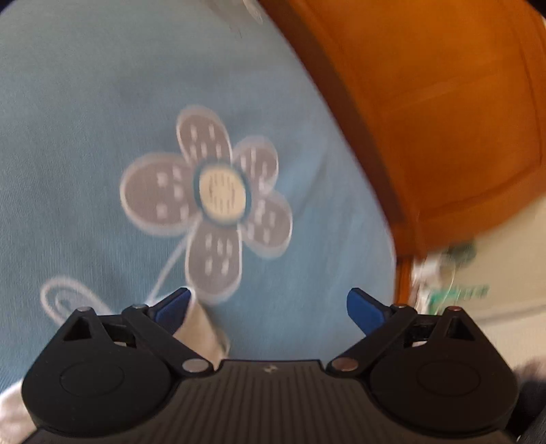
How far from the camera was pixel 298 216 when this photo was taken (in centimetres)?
26.0

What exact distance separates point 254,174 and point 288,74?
0.20 m

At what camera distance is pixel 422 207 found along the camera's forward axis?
0.48 m

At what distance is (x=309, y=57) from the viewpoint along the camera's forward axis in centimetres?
35.7

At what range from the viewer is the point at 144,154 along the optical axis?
145 mm

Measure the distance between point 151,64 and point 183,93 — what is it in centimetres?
3.9

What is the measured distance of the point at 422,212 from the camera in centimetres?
48.4

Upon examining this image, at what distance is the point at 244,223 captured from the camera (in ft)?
0.67

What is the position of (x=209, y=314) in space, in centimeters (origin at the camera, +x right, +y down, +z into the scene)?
(-4.1, 5.7, 16.3)

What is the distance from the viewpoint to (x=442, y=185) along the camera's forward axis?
0.43 meters

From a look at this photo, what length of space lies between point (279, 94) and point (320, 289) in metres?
0.24

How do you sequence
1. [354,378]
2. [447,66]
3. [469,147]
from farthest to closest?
[469,147] → [447,66] → [354,378]

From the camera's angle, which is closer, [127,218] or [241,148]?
[127,218]

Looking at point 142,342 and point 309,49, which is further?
point 309,49

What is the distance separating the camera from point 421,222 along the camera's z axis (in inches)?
19.65

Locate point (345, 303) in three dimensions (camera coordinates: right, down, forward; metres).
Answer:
(0.097, 0.094, 0.309)

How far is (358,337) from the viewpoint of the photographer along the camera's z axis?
32.5 centimetres

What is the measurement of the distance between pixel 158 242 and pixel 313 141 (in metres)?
0.25

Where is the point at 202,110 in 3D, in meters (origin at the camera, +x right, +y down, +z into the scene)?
(-0.056, -0.099, 0.188)

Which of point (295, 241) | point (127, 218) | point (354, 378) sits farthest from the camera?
point (295, 241)

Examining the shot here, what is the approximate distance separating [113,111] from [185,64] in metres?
0.09

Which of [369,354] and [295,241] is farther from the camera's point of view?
[295,241]

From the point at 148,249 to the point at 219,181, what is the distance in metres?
0.08
